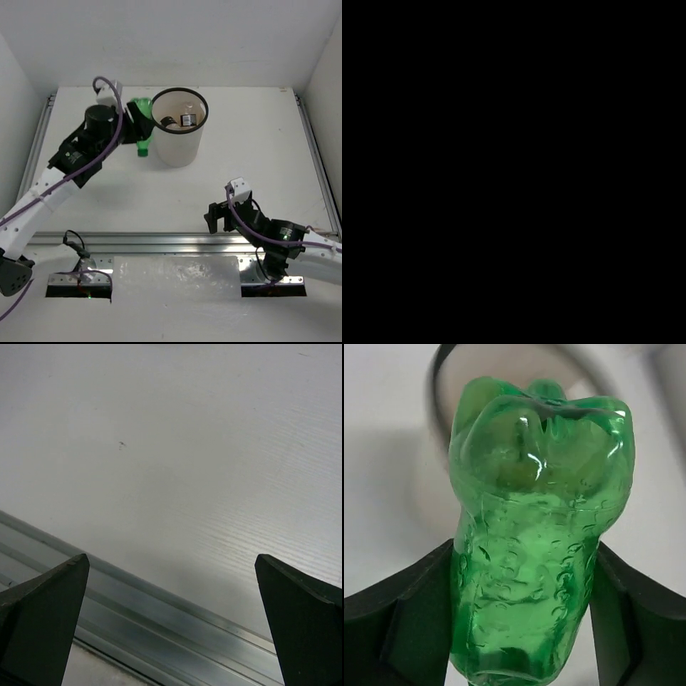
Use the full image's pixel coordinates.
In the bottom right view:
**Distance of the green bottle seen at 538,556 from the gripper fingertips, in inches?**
1.9

